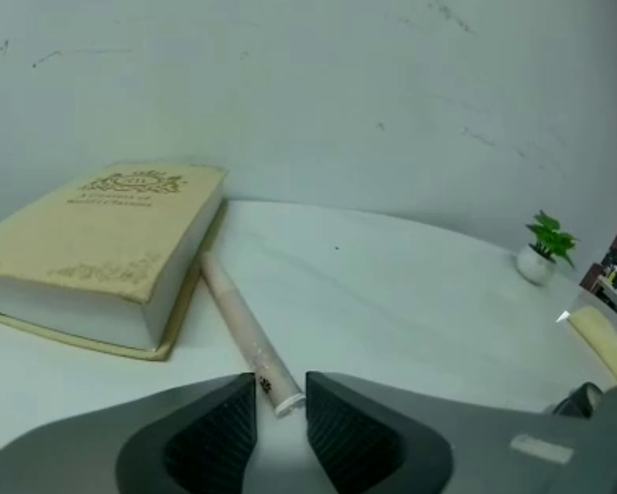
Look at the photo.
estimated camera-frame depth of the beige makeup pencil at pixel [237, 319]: 13.4 cm
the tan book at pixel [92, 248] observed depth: 9.6 cm
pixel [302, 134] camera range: 28.6 cm
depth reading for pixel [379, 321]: 16.9 cm
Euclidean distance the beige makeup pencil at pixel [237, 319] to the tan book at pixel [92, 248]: 9.1 cm
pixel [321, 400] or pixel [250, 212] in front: pixel [321, 400]
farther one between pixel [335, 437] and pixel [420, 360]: pixel [420, 360]
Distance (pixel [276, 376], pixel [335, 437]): 4.7 cm
